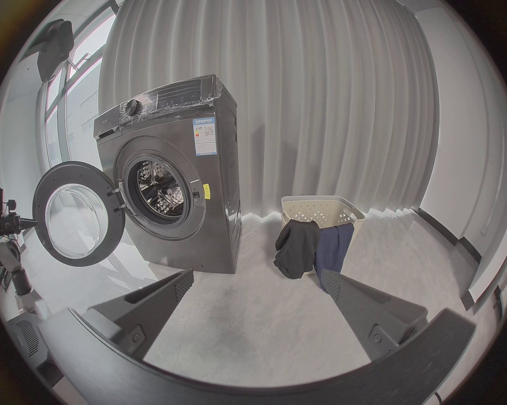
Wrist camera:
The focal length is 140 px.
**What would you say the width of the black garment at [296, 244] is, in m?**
0.167 m

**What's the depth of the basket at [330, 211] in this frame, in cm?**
74.7 cm

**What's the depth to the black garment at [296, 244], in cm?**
48.7 cm

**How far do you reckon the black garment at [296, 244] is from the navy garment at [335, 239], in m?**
0.169 m

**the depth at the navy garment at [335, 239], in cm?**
49.3 cm

